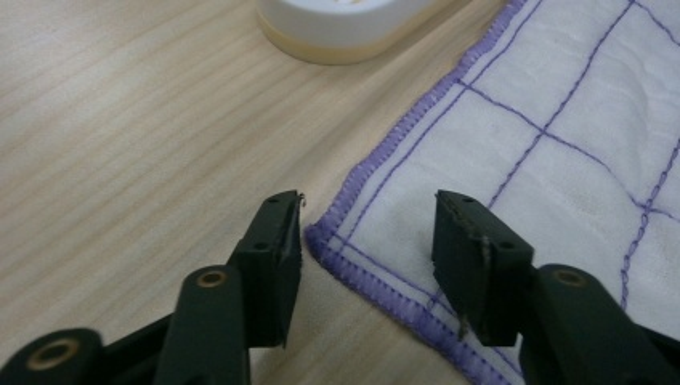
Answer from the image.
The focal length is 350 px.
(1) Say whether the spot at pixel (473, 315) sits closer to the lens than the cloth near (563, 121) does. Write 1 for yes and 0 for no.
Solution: 1
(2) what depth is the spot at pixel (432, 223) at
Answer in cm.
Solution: I'd estimate 11.7 cm.
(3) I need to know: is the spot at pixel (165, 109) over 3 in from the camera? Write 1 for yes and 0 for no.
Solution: 1
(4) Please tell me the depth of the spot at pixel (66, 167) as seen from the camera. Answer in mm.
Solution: I'd estimate 121 mm.
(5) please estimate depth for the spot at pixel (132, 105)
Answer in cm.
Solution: Its depth is about 13.3 cm.
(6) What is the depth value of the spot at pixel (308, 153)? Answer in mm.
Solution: The camera is 127 mm from the spot at pixel (308, 153).
